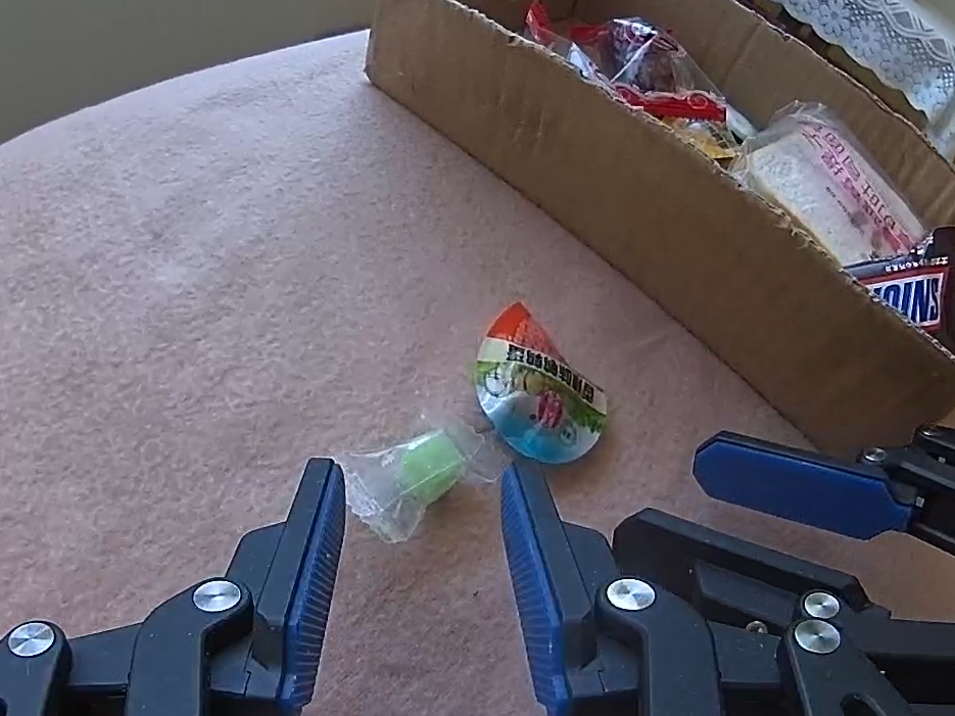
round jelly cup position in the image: (542, 387)
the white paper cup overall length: not in the image
